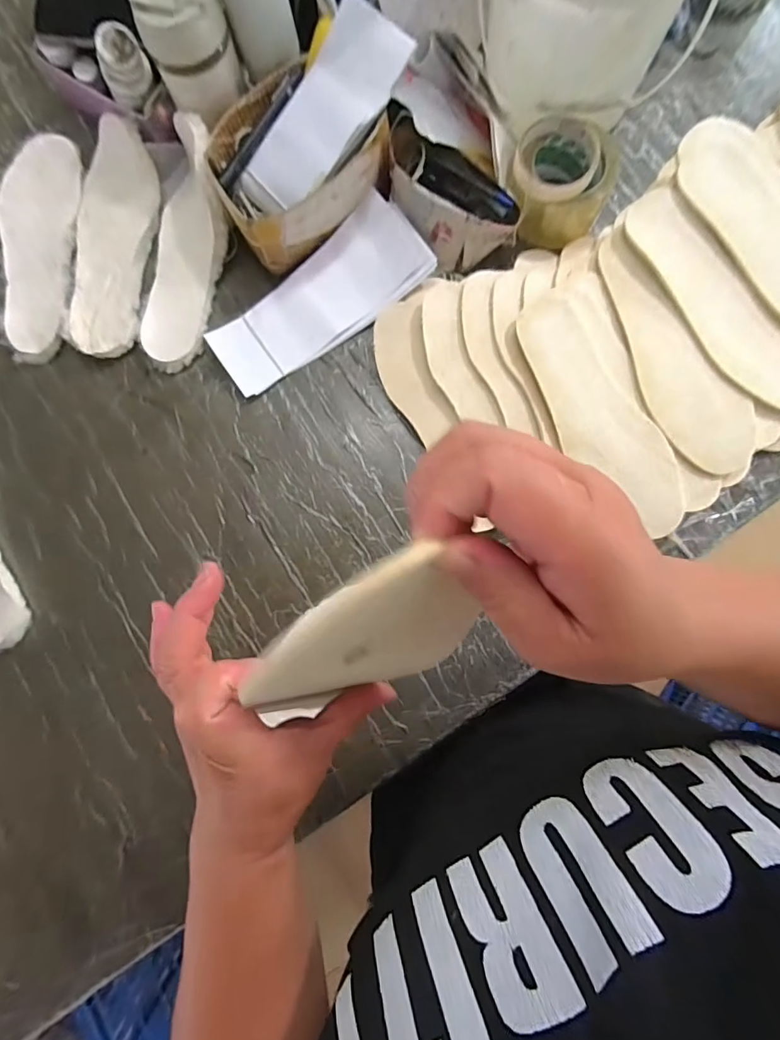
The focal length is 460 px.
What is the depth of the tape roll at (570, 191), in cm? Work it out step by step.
Edge pixels: (556, 114), (556, 251)
Physical size: about 15.2 cm
Apparent size = 251 - 114 = 137 px
Distance = focal length * physical size / apparent size = 460 * 15.2 / 137 = 51.0 cm
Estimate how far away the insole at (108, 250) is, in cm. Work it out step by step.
Edge pixels: (134, 125), (91, 357)
Physical size: about 28.0 cm
Apparent size = sqrt((134 - 91)^2 + (357 - 125)^2) = 236 px
Distance = focal length * physical size / apparent size = 460 * 28.0 / 236 = 54.6 cm
